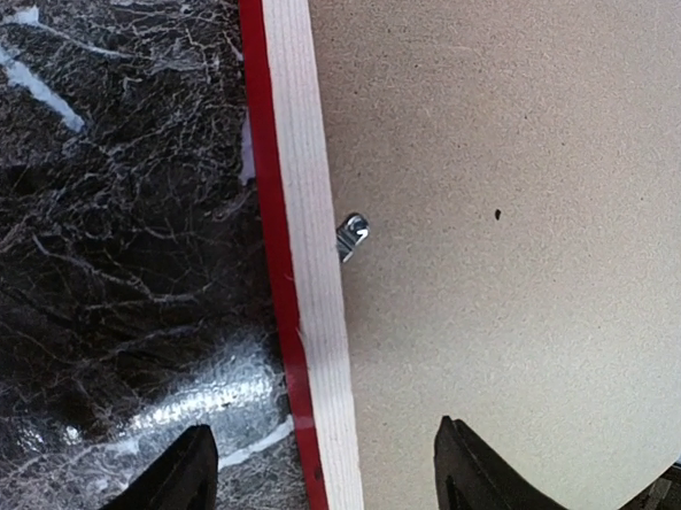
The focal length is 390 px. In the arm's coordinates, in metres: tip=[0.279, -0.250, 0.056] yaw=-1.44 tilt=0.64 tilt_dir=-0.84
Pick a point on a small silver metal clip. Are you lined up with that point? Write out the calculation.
Small silver metal clip: at (354, 231)
Going straight down, the gripper lands at: (259, 384)
Error right in the image: about 0.037 m
Error up in the image: about 0.052 m
Image right, in the arm's axes = (cos(yaw), sin(yaw)) = (cos(-1.44), sin(-1.44)) = (0.130, -0.991)
Image up, in the arm's axes = (-sin(yaw), cos(yaw)) = (0.991, 0.130)
Move = error right * image right + error up * image up = 0.037 * (0.130, -0.991) + 0.052 * (0.991, 0.130) = (0.056, -0.030) m
New position = tip + move = (0.279, -0.250) + (0.056, -0.030) = (0.335, -0.280) m
Distance to move = sqrt(0.056^2 + (-0.030)^2) = 0.064 m
Lined up (within 0.02 m)? 0.064 >= 0.02, so no
